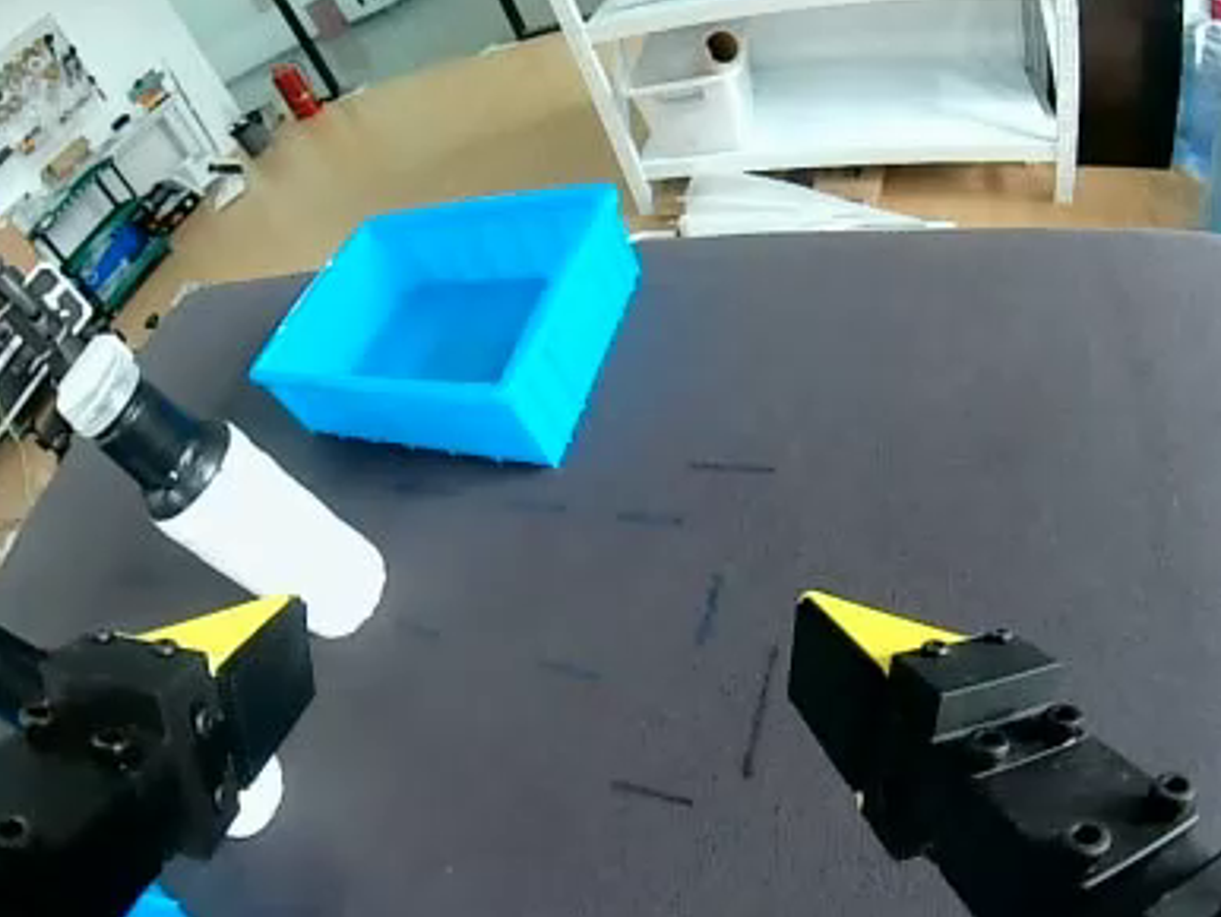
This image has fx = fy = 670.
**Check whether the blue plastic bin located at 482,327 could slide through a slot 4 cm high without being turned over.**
no

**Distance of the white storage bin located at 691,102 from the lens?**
143.2 cm

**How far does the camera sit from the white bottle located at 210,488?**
26.1 cm

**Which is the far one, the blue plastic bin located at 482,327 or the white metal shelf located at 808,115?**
the white metal shelf

